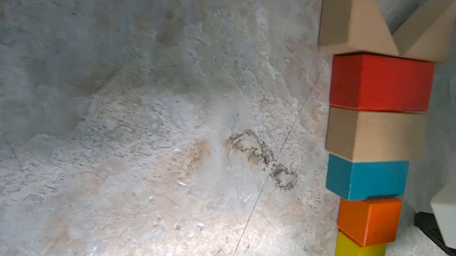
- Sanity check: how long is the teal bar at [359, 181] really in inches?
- Estimated 2.2 in.
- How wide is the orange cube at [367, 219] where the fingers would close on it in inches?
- I'd say 1.6 in.
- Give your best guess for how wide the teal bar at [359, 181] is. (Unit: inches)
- Close to 0.9 in.
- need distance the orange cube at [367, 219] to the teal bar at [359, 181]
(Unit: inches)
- roughly 1.0 in
